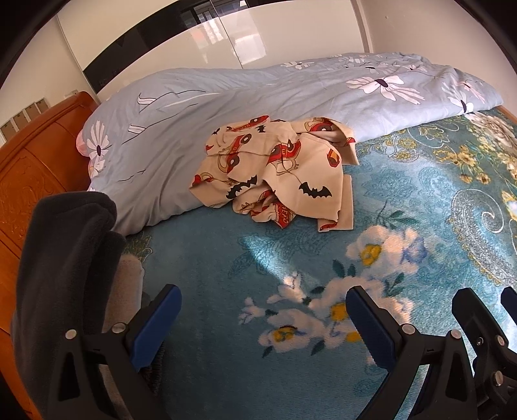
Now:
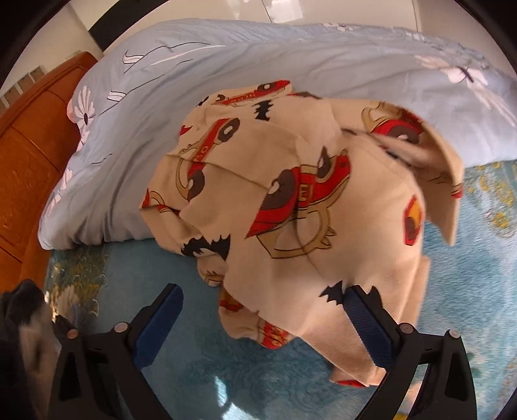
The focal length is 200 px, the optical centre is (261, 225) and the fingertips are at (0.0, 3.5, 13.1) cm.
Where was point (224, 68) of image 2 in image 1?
[222, 109]
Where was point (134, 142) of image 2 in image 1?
[173, 155]
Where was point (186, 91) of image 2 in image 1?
[201, 125]
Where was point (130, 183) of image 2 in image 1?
[175, 179]
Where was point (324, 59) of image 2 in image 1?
[287, 98]
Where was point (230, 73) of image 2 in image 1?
[230, 112]
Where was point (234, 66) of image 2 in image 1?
[230, 108]
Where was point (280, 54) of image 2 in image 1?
[259, 98]
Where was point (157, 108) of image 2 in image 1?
[180, 137]
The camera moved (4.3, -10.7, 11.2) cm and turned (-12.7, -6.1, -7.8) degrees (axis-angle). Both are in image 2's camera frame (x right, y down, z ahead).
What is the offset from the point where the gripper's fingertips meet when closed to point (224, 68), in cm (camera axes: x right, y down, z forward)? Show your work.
Match in image 1: (222, 109)
Lens distortion: too large to triangulate
Depth ≈ 18.6 cm
Right of the camera ≈ -4.6 cm
Down from the camera ≈ -19.4 cm
From the fingertips = (right, down, depth) - fingertips = (-4.6, -19.4, 18.6) - (0.0, 3.5, 13.1) = (-4.6, -22.9, 5.5) cm
Would the fingertips close on that exact spot? no
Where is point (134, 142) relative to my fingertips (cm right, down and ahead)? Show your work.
Match in image 1: (173, 155)
Lens distortion: too large to triangulate
Depth ≈ 19.6 cm
Right of the camera ≈ -15.8 cm
Down from the camera ≈ -10.3 cm
From the fingertips = (right, down, depth) - fingertips = (-15.8, -10.3, 19.6) - (0.0, 3.5, 13.1) = (-15.8, -13.8, 6.5) cm
Would the fingertips close on that exact spot? no
